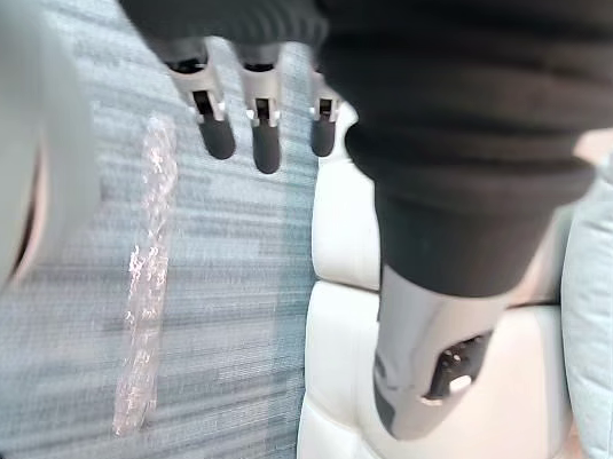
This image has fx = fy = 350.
How far off is point x=197, y=417 from whoever took this picture? Report lengths in metres. Answer: 0.595 metres
I'm wondering how far point x=279, y=446 is from point x=409, y=347. Report lengths in metres. Answer: 0.723 metres
If you measured straight from point x=164, y=282 to point x=197, y=417 with a ruler, what would you get? Report lengths in metres. Answer: 0.238 metres
From where this photo was taken, how far away is point x=279, y=446? Report lengths in metres. Answer: 0.676 metres
Which is nearer in depth, point x=88, y=48 or point x=409, y=347? Answer: point x=409, y=347
